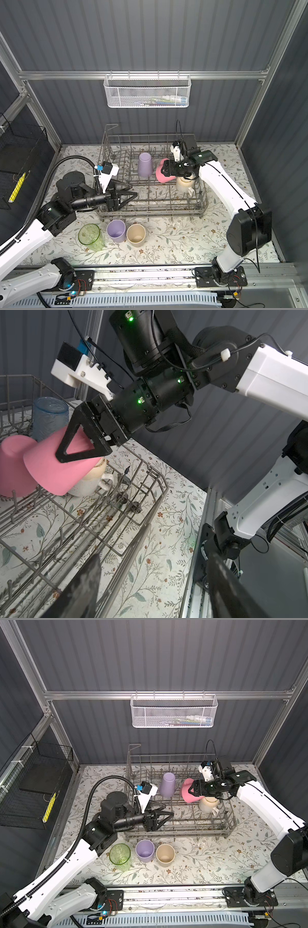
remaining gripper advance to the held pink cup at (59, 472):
16 centimetres
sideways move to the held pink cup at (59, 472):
13 centimetres to the left
